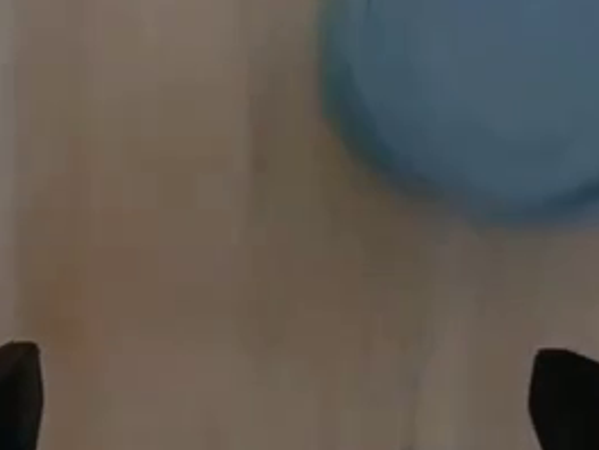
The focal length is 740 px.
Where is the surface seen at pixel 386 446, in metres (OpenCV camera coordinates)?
(0.019, 0.049, 0.163)

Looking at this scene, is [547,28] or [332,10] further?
[332,10]

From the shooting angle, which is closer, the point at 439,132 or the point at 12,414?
the point at 12,414

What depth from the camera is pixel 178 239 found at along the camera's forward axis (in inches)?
5.90

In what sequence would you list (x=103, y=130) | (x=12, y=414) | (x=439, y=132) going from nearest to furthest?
(x=12, y=414) → (x=439, y=132) → (x=103, y=130)

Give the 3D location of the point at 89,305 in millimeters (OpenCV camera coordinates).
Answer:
(-44, 17, 149)

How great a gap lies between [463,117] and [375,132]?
0.050ft

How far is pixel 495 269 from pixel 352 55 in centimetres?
6.4

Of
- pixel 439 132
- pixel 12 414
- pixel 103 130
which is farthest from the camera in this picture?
pixel 103 130

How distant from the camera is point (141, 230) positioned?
14.9 cm

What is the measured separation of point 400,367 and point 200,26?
83 mm

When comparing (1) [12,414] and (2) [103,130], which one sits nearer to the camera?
(1) [12,414]

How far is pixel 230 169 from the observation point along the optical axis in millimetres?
150

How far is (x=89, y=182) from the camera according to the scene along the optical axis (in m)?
0.146

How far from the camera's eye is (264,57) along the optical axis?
0.486 ft

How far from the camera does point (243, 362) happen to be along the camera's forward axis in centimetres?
15.5

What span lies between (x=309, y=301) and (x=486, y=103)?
0.055 meters

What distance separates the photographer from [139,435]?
6.05 inches

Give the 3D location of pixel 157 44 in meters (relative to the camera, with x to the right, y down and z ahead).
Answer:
(-0.028, -0.035, 0.145)

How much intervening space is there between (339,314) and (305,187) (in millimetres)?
28

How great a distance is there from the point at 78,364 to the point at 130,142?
0.156 feet

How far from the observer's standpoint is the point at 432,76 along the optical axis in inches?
4.90

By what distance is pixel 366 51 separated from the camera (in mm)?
121
